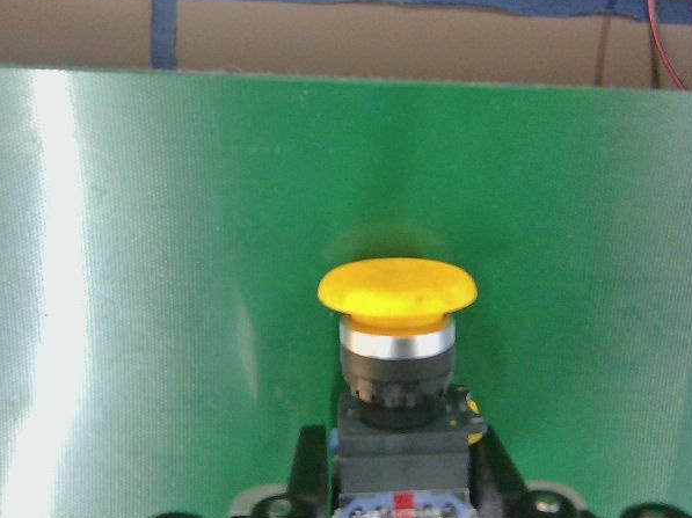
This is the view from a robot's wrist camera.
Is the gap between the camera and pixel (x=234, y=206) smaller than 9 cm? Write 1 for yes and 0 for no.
0
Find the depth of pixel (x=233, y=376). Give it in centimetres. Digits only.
16.0
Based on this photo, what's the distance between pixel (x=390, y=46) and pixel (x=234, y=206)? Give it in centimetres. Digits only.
10.0
